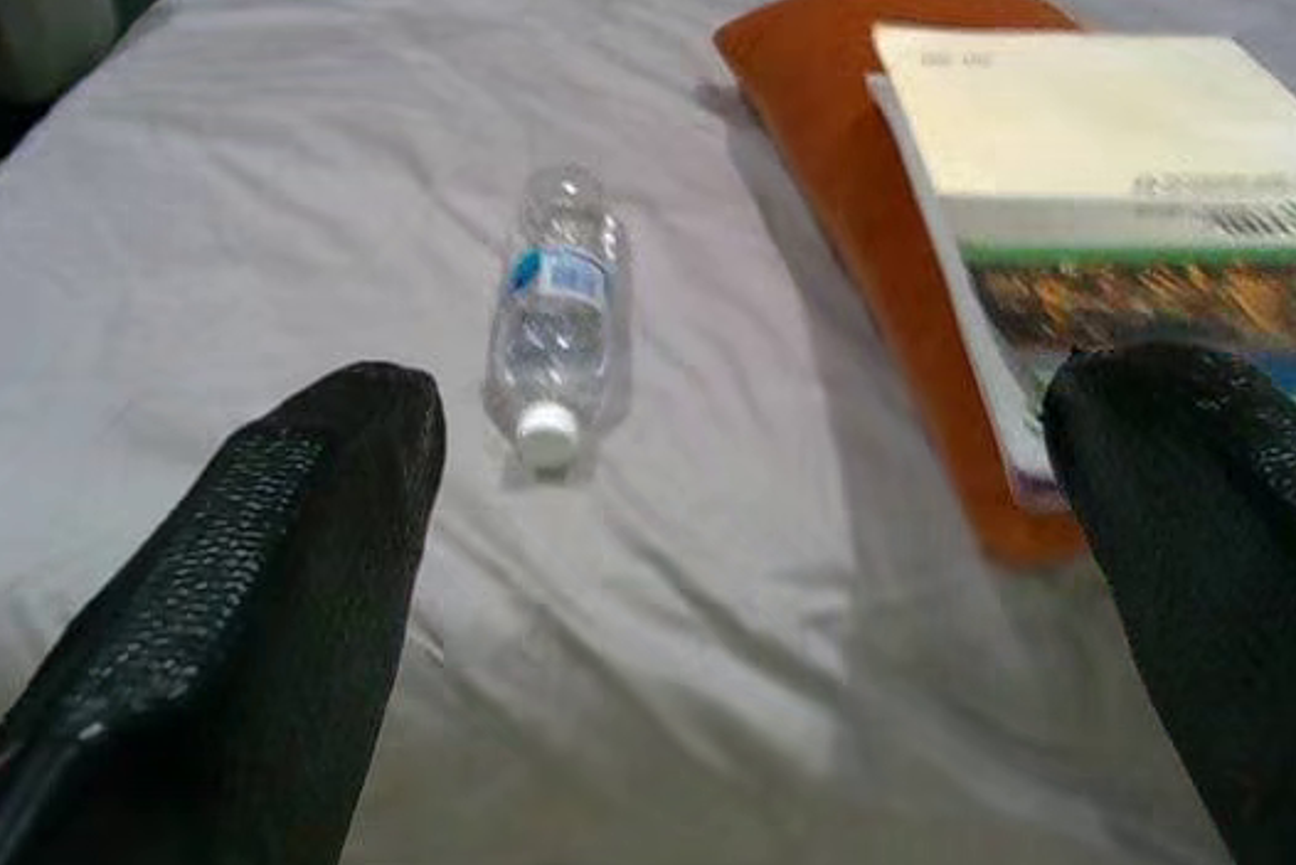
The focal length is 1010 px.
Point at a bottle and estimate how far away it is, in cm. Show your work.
Location: (550, 351)
Edges: (495, 313), (611, 322)
Size in the image = √((611 - 495)² + (322 - 313)²) = 116 px
True size ≈ 5.9 cm
Depth = focal length × true size / size in the image = 1010 × 5.9 / 116 = 51.4 cm
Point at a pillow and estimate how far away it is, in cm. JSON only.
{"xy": [873, 220], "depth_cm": 48.9}
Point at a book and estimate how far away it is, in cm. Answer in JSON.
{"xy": [1119, 188], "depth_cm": 42.3}
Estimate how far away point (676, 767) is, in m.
0.410
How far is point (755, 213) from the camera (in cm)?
62.1
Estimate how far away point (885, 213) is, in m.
0.481
